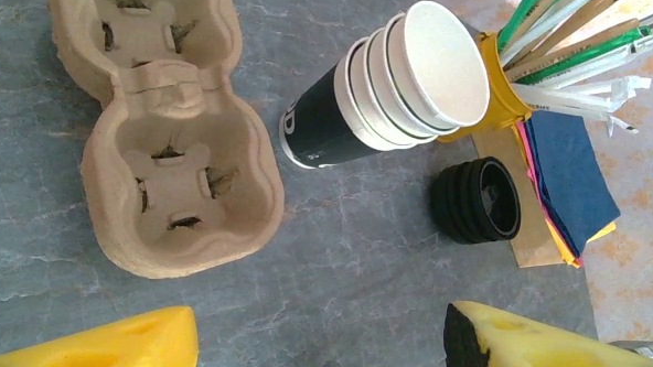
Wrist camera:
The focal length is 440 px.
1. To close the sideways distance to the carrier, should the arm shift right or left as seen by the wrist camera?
Left.
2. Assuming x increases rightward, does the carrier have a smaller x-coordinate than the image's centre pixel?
Yes.
